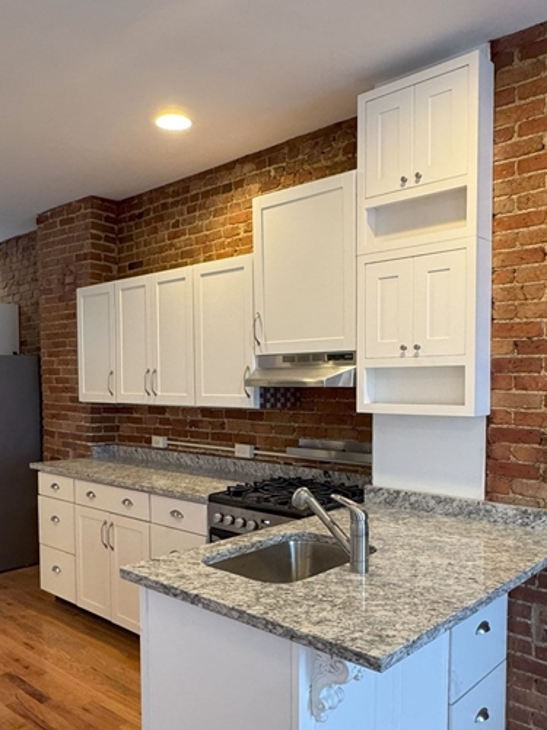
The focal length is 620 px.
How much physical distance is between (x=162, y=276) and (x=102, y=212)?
1.10 meters

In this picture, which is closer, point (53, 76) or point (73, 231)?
point (53, 76)

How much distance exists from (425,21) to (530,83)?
0.43m

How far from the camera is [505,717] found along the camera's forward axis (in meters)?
2.23

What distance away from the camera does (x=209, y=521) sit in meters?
2.84

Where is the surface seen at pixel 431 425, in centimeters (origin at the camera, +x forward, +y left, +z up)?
(249, -64, -25)

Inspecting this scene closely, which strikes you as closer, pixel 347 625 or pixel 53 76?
pixel 347 625

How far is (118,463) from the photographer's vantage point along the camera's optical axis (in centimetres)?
405

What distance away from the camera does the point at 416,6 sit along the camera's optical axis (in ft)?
7.02

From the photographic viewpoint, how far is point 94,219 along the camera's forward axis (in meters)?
4.33

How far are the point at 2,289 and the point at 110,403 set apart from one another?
2.35m

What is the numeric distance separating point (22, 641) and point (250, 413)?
179 cm

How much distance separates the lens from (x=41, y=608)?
3.88 m

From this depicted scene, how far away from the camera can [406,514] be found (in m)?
2.41

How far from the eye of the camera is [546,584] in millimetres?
2163

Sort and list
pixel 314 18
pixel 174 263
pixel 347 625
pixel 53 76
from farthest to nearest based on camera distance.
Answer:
pixel 174 263 → pixel 53 76 → pixel 314 18 → pixel 347 625

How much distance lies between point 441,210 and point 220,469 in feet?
6.30

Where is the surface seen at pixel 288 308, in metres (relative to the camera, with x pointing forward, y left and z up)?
(2.86, -0.07, 0.25)

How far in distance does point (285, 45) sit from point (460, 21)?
62 centimetres

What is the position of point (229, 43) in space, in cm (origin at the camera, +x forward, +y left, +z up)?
(238, 16, 116)

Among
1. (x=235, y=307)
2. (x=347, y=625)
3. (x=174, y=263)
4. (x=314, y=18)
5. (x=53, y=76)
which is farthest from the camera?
(x=174, y=263)

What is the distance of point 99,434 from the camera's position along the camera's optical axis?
4.30m

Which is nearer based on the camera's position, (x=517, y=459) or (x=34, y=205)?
(x=517, y=459)
